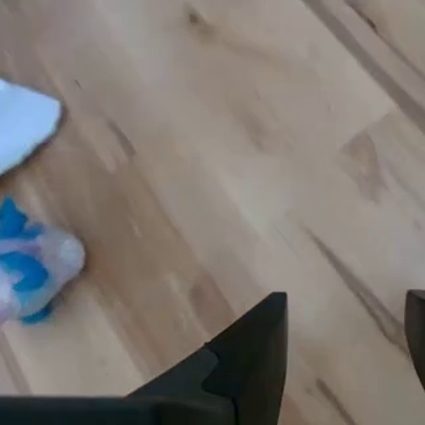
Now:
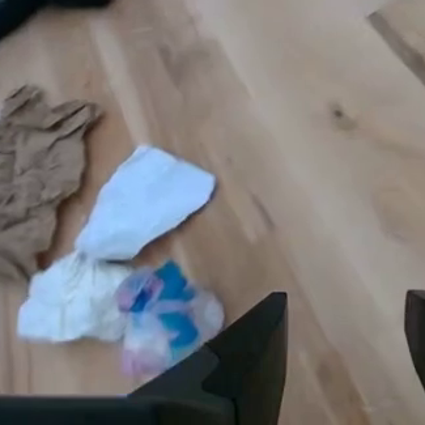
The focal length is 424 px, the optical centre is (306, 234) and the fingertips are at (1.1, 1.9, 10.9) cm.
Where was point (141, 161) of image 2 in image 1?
out of view
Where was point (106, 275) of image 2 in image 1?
out of view
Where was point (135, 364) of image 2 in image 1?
out of view
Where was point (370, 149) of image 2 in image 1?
[230, 56]
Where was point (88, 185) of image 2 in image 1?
out of view
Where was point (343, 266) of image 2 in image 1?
[209, 184]
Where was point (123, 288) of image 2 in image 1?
out of view
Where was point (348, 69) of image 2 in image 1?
out of view
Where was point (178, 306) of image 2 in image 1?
[18, 246]
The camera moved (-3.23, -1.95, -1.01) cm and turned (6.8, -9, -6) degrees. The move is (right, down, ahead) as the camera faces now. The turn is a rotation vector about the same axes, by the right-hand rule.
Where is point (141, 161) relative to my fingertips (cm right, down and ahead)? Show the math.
Same point in image 1: out of view, so can't triangulate
Depth by eye ≈ 27.9 cm
Right of the camera = (x - centre x) × depth / focal length = (141 - 306) × 27.9 / 424 = -10.9 cm
Down from the camera = (y - centre y) × depth / focal length = (161 - 234) × 27.9 / 424 = -4.8 cm
Offset = (right, down, depth) - fingertips = (-10.9, -4.8, 27.9) - (1.1, 1.9, 10.9) = (-12.0, -6.7, 17.0) cm
Would the fingertips close on that exact spot? no
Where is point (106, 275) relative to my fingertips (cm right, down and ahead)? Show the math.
Same point in image 1: out of view, so can't triangulate
Depth by eye ≈ 24.7 cm
Right of the camera = (x - centre x) × depth / focal length = (106 - 306) × 24.7 / 424 = -11.7 cm
Down from the camera = (y - centre y) × depth / focal length = (275 - 234) × 24.7 / 424 = 2.4 cm
Offset = (right, down, depth) - fingertips = (-11.7, 2.4, 24.7) - (1.1, 1.9, 10.9) = (-12.8, 0.5, 13.8) cm
Would the fingertips close on that exact spot? no
